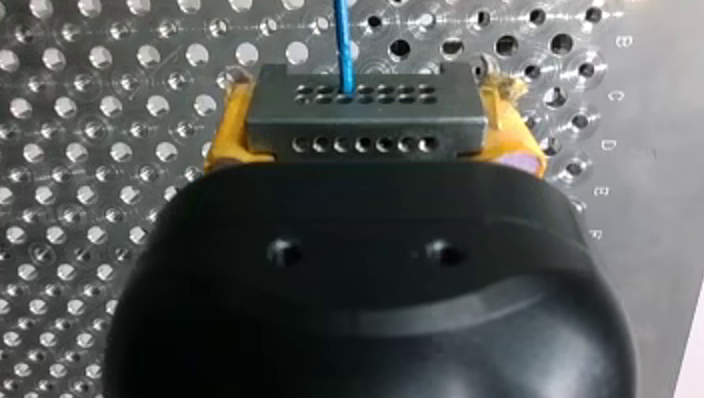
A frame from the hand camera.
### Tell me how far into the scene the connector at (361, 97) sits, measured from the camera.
It's 12.5 centimetres away.

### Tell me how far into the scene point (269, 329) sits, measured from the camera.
It's 6.9 centimetres away.

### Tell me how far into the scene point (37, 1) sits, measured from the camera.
It's 23.7 centimetres away.

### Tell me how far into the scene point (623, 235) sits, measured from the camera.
It's 26.1 centimetres away.

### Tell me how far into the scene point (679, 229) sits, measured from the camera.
It's 25.8 centimetres away.

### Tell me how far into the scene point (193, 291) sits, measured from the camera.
It's 7.4 centimetres away.

